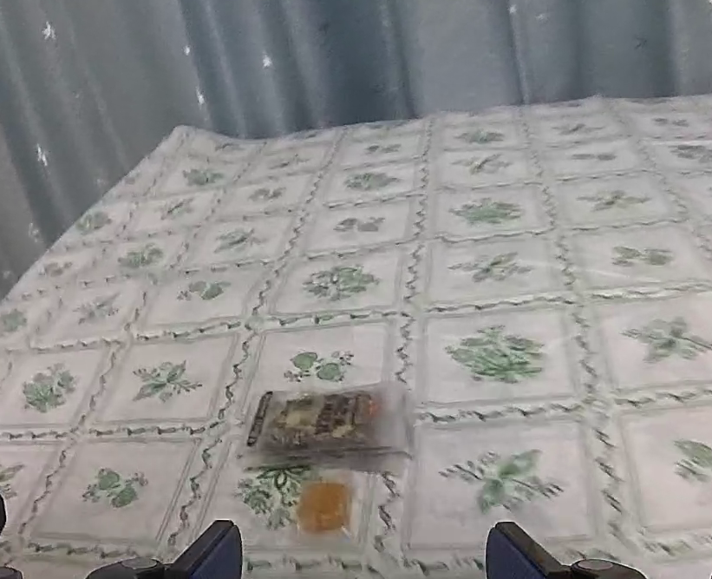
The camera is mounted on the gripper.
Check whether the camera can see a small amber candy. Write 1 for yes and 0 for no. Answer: 1
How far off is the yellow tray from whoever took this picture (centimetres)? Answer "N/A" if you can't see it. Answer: N/A
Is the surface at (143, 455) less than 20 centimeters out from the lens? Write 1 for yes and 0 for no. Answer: 0
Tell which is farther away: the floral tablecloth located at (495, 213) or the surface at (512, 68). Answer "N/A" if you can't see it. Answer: the surface at (512, 68)
